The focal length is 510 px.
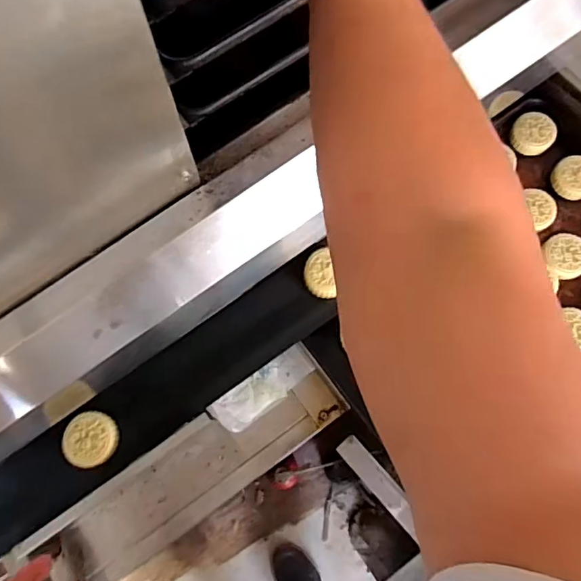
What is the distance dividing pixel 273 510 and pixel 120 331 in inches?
38.24

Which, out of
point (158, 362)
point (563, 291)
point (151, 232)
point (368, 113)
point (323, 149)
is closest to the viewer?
point (368, 113)

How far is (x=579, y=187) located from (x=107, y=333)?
0.779 m

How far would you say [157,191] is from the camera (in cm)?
53.8

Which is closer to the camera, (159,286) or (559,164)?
(159,286)

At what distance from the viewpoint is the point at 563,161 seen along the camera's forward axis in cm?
89.5

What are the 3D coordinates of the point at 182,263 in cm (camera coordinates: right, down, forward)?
(-12.2, -3.0, 55.9)

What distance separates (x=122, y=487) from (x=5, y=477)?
0.547 ft

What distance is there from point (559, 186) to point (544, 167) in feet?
0.149

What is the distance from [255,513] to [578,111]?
1.156m

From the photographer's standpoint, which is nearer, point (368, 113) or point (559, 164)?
point (368, 113)

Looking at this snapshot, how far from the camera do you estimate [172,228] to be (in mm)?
549

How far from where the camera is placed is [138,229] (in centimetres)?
54.1

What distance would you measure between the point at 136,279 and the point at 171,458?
0.353 metres

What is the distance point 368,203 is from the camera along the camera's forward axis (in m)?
0.286

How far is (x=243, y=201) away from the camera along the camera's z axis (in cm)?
56.3

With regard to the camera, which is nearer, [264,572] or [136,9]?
[136,9]

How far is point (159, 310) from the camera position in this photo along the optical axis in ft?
1.843

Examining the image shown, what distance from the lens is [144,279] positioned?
0.549 m

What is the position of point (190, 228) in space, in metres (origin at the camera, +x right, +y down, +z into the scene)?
(-0.112, -0.068, 0.553)

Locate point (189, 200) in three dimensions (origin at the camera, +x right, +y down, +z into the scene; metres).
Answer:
(-0.112, -0.099, 0.552)

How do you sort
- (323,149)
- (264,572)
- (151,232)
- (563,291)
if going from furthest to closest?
(264,572) → (563,291) → (151,232) → (323,149)

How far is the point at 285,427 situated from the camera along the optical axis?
0.805 meters
